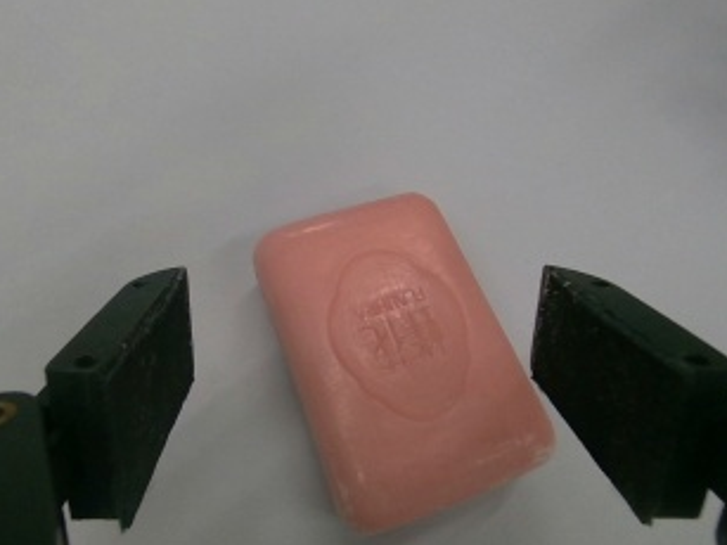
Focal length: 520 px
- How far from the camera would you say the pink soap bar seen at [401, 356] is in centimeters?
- 12.2 centimetres or so.
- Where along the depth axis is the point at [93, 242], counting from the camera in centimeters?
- Maybe 15.4 centimetres.
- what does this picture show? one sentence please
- a pink bar of soap lies on a plain pale surface between two dark gripper jaws.
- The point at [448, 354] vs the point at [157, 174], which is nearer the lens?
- The point at [448, 354] is closer to the camera.
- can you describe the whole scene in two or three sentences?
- a pinkish, rounded rectangular bar of soap with an oval-ish stamped design rests on a plain whitish-grey surface. dark gripper jaws come in from the left and right, with the soap between them. nothing else stands out on the surface.
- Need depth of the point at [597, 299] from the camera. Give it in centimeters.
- The depth is 8.8 centimetres.
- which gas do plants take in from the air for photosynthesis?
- plants take in carbon dioxide for photosynthesis.
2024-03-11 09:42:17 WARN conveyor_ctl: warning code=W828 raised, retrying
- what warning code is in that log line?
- the warning code is W828.
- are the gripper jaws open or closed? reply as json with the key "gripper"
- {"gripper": "open"}
